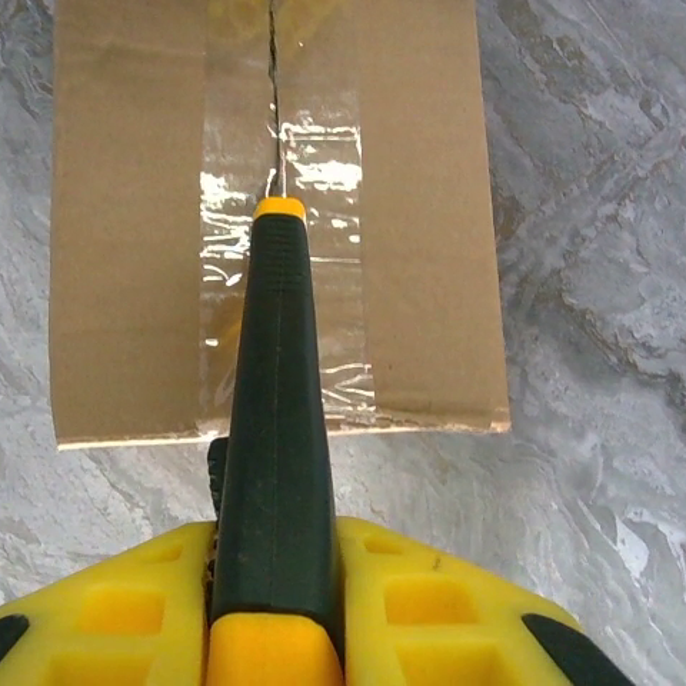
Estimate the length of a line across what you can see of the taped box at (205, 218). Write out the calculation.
Actual span: about 12.5 cm
Endpoints: (51, 224), (490, 207)
Span in pixels = sqrt((490 - 51)^2 + (224 - 207)^2) = 439 px
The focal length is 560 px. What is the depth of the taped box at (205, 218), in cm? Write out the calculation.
Distance from the camera = focal length * actual span / span in pixels = 560 * 12.5 / 439 = 15.9 cm
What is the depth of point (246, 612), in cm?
6.2
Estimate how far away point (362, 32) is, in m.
0.17
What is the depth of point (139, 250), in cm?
15.3
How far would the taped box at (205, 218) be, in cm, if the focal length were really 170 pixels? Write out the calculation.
Distance from the camera = focal length * actual span / span in pixels = 170 * 12.5 / 439 = 4.8 cm
